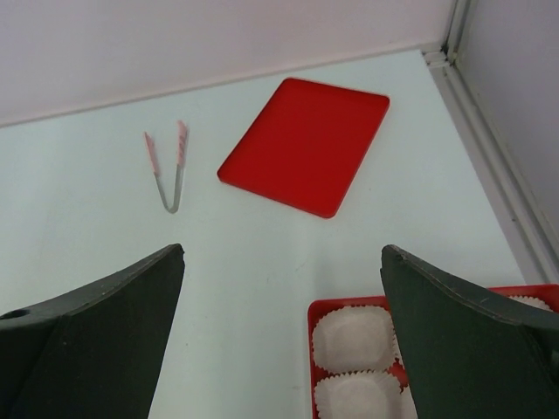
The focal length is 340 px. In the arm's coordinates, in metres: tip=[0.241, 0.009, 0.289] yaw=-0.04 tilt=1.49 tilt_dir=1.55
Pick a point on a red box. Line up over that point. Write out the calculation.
Red box: at (546, 292)
Spot straight below the gripper: (328, 364)
Gap right in the picture ≈ 0.234 m
Gap up in the picture ≈ 0.060 m
Picture right, in the arm's axes = (cos(yaw), sin(yaw)) = (cos(-0.04), sin(-0.04)) = (0.999, -0.040)
Picture up, in the arm's axes = (-sin(yaw), cos(yaw)) = (0.040, 0.999)
Move = gap right × picture right + gap up × picture up = 0.234 × (0.999, -0.040) + 0.060 × (0.040, 0.999) = (0.236, 0.051) m
Goal = tip + move = (0.241, 0.009) + (0.236, 0.051) = (0.477, 0.060) m
Length of the move = √(0.236² + 0.051²) = 0.241 m
Lined up before moving (within 0.02 m)? 0.241 ≥ 0.02, so no
